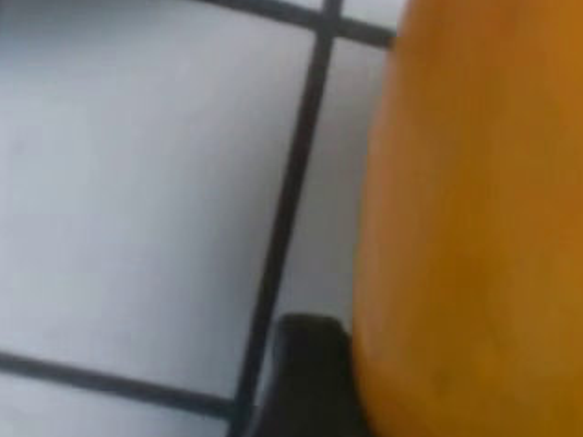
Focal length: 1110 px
From where the picture was taken, the point at (231,161) is about 17.7 cm away.
From where the picture was taken, the point at (253,312) is about 18.0 cm away.
The camera's distance to the point at (21,415) comes out to 17.5 cm.
From the camera's viewpoint, the closer of the point at (213,408) and the point at (340,389) is the point at (340,389).
